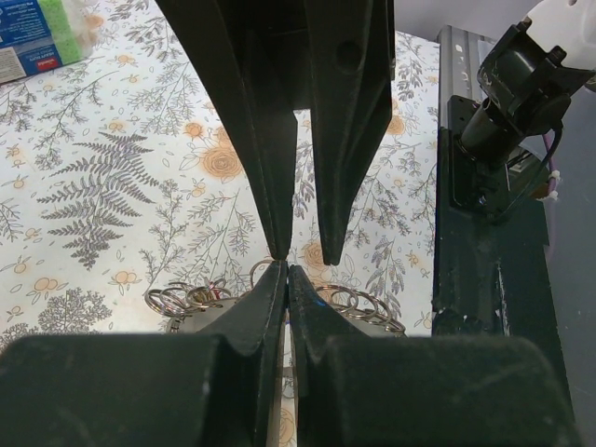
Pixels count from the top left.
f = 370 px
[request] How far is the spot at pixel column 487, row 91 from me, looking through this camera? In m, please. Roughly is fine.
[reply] approx. 0.38 m
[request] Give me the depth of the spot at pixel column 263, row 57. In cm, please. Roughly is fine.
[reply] approx. 14 cm
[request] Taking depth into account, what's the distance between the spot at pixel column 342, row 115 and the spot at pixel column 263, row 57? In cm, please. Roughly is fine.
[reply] approx. 4 cm
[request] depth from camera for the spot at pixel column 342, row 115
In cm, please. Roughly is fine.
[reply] approx. 12 cm
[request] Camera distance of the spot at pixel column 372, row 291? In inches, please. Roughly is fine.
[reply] approx. 13 in
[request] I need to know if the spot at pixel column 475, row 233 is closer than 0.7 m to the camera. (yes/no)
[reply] yes
